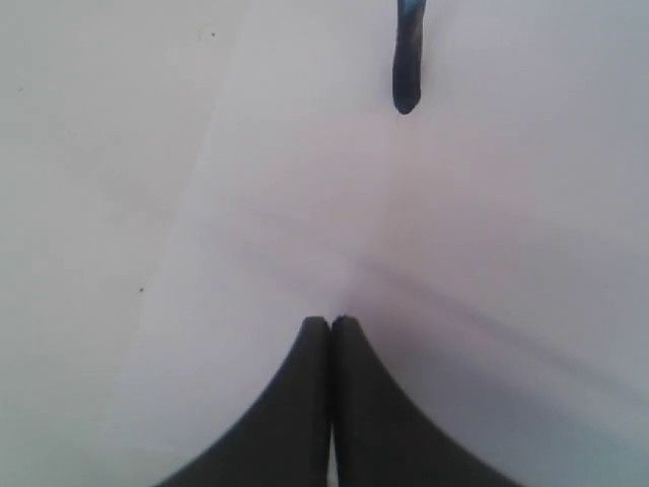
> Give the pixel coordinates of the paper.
<456, 254>
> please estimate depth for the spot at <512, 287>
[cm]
13.7cm
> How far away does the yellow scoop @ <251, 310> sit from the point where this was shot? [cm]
not in the image
